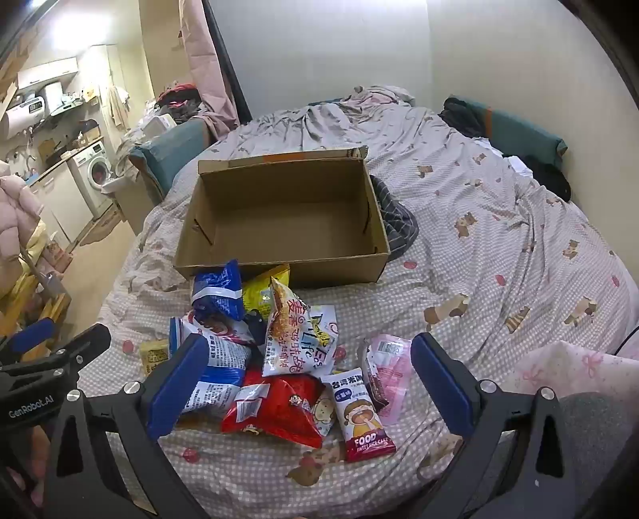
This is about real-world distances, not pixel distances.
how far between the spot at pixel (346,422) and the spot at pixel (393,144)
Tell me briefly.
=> My estimate is 86.4cm.
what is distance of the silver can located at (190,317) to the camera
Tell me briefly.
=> I can't see the silver can here.
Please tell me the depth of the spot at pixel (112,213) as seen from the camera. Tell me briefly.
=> 196.7cm from the camera.
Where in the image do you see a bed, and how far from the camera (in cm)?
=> (499,240), 37.1cm
